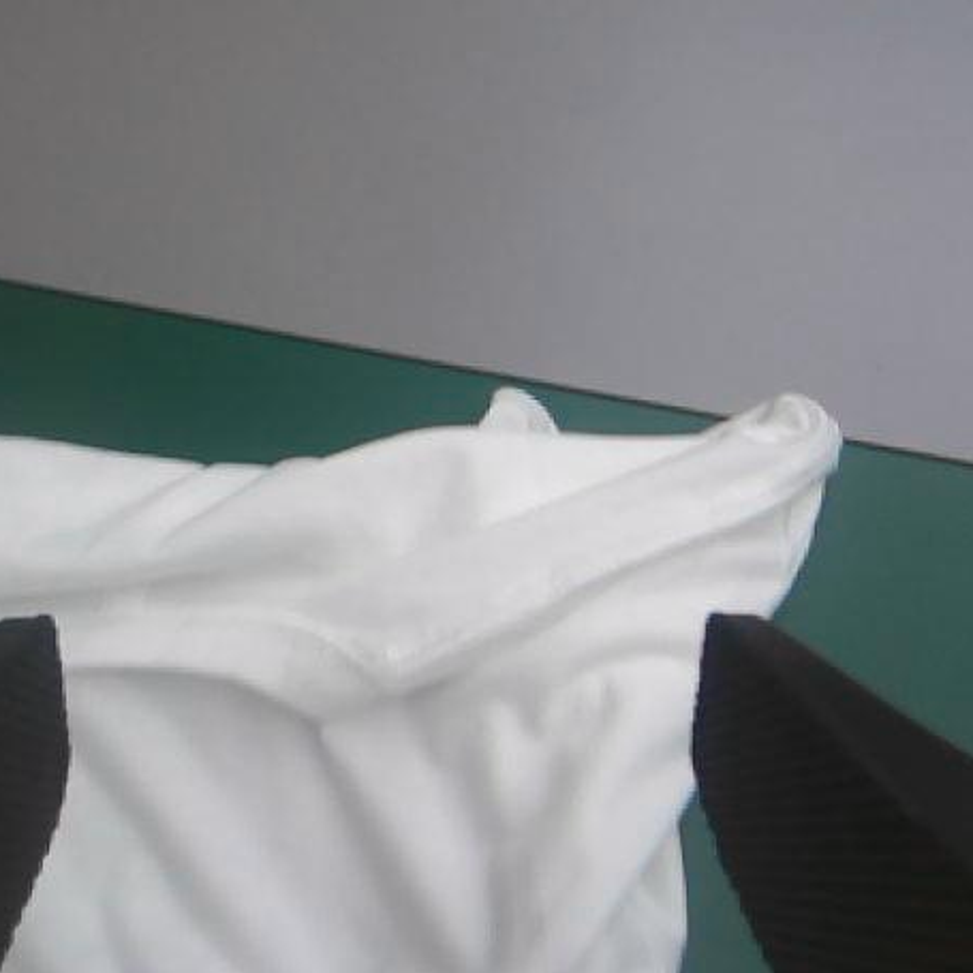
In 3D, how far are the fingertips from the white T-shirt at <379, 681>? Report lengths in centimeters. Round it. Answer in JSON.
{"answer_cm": 20}
